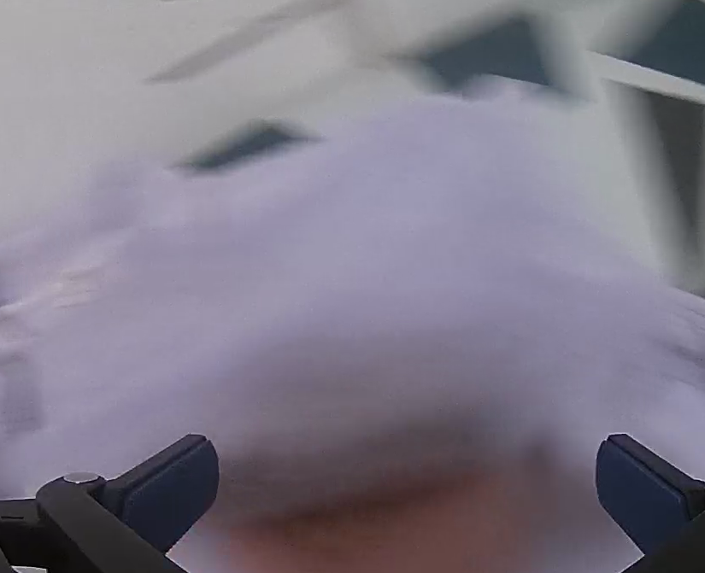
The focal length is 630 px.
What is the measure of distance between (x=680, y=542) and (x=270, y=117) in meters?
0.381

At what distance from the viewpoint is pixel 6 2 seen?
0.328 meters

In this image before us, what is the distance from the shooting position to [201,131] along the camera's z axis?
427mm

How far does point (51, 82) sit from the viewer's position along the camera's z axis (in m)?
0.372

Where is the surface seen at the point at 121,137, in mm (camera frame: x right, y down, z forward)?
(-157, -100, 410)

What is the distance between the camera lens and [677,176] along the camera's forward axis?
252 mm

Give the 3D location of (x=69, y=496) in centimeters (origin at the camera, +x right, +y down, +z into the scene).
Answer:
(-4.2, 3.1, 8.6)

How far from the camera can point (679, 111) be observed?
27.6 cm

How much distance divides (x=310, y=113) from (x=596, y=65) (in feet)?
0.567

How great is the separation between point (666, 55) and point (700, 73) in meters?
0.024

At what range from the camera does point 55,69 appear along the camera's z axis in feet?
1.203

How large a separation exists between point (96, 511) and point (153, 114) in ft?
1.216

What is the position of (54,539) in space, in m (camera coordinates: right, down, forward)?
(-0.042, 0.034, 0.077)

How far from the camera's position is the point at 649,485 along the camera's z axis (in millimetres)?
99

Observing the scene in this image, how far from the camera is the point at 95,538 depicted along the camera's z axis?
75mm

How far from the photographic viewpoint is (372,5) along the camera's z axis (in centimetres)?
40.1
